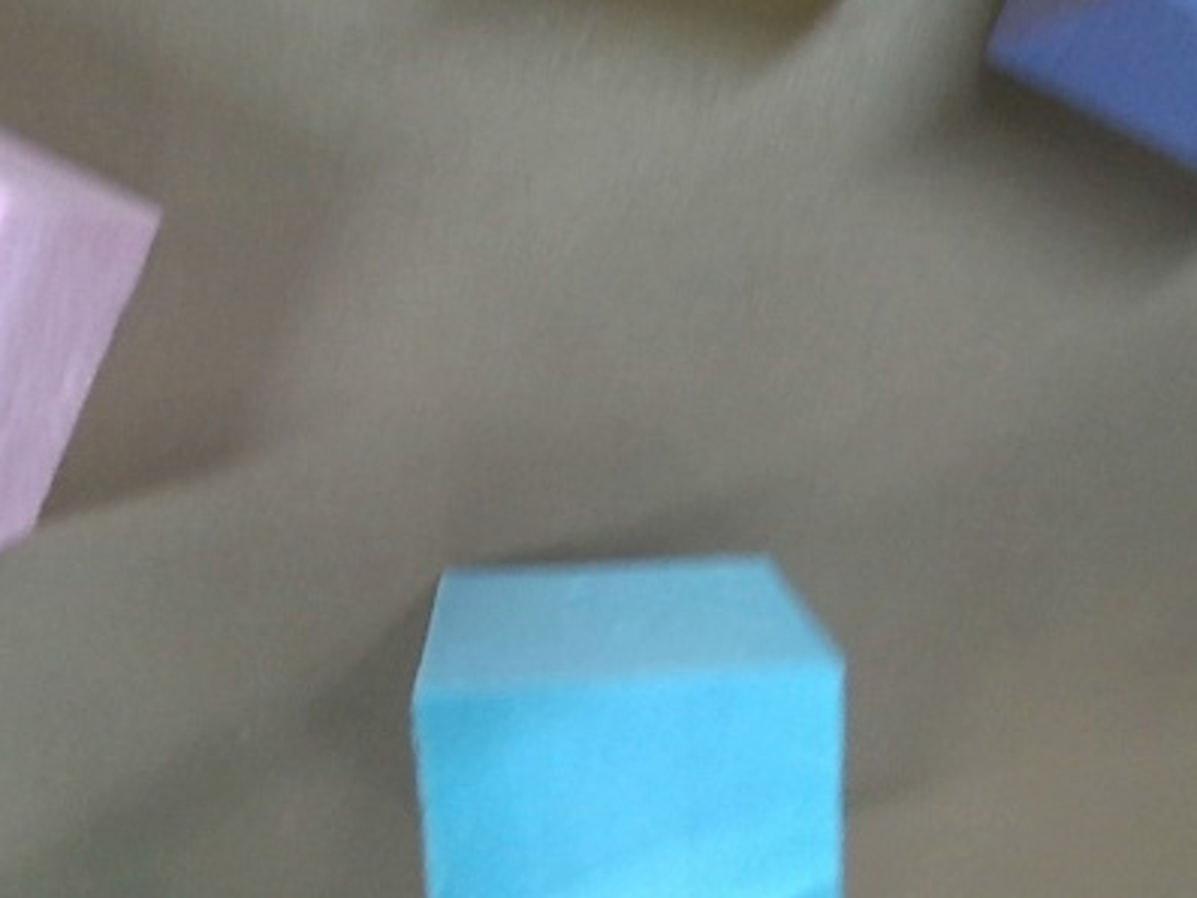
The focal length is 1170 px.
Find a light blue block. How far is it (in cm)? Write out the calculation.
Position in the image: (622, 724)
Edges: (424, 819), (840, 799)
Size in the image = sqrt((840 - 424)**2 + (819 - 799)**2) = 416 px
Actual size ~ 5.9 cm
Distance from the camera = focal length * actual size / size in the image = 1170 * 5.9 / 416 = 16.6 cm
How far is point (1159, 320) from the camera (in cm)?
22.1
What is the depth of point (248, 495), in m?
0.20
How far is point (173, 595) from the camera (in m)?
0.21
